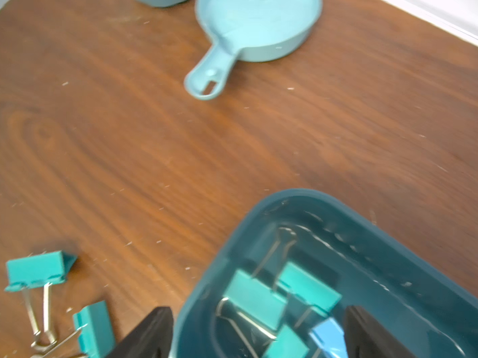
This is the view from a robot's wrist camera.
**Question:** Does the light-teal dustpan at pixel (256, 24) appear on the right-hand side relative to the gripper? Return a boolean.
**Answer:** True

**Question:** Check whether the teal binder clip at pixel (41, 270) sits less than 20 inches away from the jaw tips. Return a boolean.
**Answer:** True

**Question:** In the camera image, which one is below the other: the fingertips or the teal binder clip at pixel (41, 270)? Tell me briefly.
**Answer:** In the camera image, the fingertips are below the teal binder clip at pixel (41, 270).

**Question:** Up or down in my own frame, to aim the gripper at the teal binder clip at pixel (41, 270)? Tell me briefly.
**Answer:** The gripper should go down.

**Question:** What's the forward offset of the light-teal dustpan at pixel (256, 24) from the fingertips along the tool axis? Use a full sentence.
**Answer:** For the fingertips to be even with the light-teal dustpan at pixel (256, 24), the arm must advance 29.2 centimeters.

